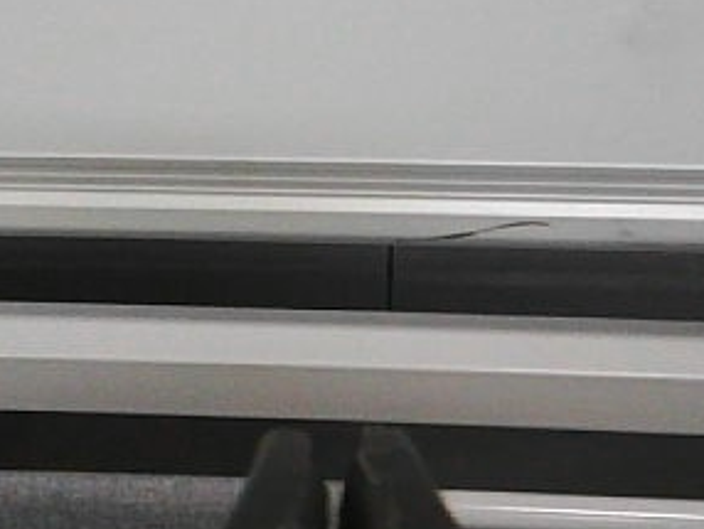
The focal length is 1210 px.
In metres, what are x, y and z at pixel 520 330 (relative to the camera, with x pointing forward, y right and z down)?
(0.293, 0.040, 0.016)

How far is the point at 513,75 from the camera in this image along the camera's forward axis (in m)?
0.241

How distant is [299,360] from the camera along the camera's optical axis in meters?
0.291

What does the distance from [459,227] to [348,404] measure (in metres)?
0.060

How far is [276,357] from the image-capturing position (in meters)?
0.291

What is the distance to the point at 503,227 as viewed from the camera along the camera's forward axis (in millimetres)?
262

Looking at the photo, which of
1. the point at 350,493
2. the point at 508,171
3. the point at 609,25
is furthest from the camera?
the point at 508,171

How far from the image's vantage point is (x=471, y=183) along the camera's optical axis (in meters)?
0.259

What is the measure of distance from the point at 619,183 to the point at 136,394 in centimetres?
12.7

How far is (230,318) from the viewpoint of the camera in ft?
0.976

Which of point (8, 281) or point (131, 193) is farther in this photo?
point (8, 281)

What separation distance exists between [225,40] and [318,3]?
0.021 meters

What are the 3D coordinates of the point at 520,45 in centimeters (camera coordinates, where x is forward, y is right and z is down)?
(23.6, 3.3, -4.3)

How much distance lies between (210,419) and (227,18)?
12.1 centimetres

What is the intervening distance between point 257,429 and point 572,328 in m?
0.087

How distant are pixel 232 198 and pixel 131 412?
7.0 cm

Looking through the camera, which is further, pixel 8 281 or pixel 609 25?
pixel 8 281

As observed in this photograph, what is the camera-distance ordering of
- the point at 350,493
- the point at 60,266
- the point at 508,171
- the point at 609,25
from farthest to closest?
the point at 60,266
the point at 508,171
the point at 609,25
the point at 350,493

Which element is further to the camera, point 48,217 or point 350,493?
point 48,217

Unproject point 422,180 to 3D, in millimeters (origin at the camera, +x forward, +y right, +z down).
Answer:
(259, 15, -18)

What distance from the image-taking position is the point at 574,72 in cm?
24.0

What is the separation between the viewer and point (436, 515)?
96 millimetres

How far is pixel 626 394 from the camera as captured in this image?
0.291 meters
